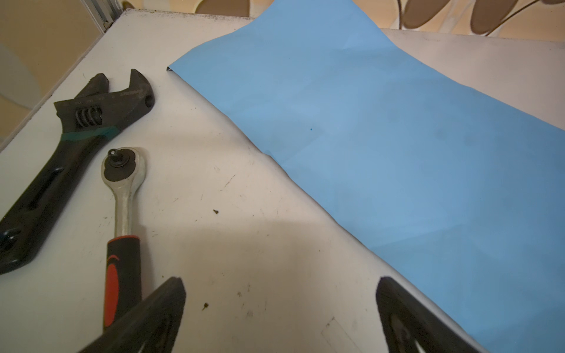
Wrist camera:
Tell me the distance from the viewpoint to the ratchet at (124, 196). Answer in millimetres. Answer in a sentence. From the viewpoint of this photo, the ratchet at (124, 196) is 148 mm away.
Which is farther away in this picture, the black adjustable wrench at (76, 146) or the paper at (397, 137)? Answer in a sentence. As for the black adjustable wrench at (76, 146) and the paper at (397, 137), the farther away is the paper.
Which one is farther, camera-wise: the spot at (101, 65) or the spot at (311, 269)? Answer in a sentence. Between the spot at (101, 65) and the spot at (311, 269), the more distant from the lens is the spot at (101, 65).
